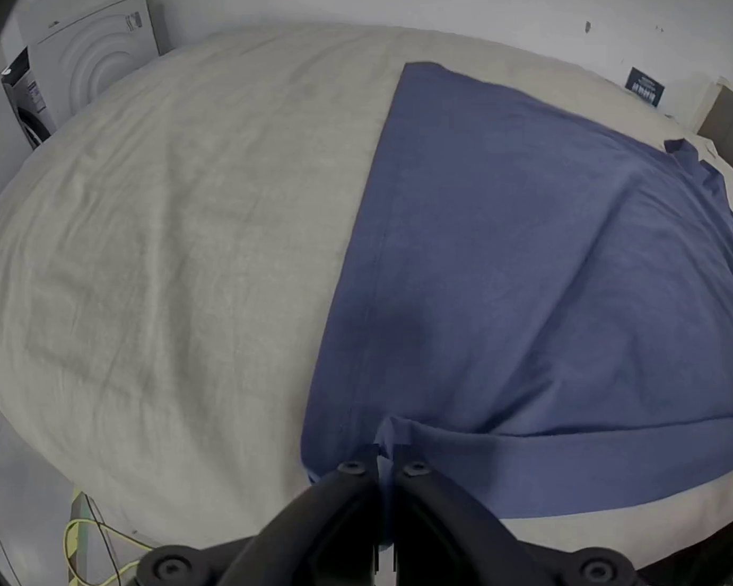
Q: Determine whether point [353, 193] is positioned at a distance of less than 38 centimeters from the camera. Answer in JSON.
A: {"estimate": true}
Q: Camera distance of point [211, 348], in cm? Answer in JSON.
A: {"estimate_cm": 13.7}
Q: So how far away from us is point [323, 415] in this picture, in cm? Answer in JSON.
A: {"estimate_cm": 13.0}
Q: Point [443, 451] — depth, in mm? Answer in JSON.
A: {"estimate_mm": 123}
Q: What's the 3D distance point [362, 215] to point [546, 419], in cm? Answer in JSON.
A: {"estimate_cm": 15.9}
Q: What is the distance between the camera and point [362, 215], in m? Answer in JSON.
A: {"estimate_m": 0.184}
